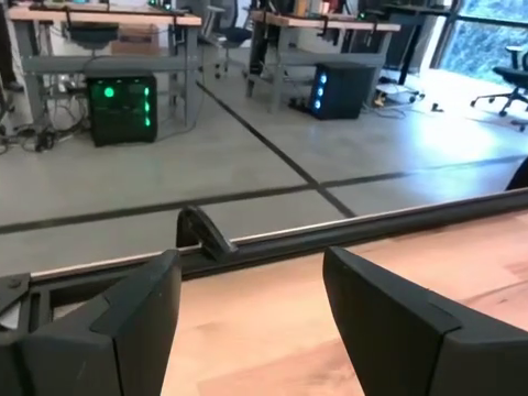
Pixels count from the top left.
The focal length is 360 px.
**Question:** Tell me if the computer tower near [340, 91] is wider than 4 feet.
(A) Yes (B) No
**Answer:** (B) No

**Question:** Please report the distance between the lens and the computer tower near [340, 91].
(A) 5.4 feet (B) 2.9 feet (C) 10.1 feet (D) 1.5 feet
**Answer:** (C) 10.1 feet

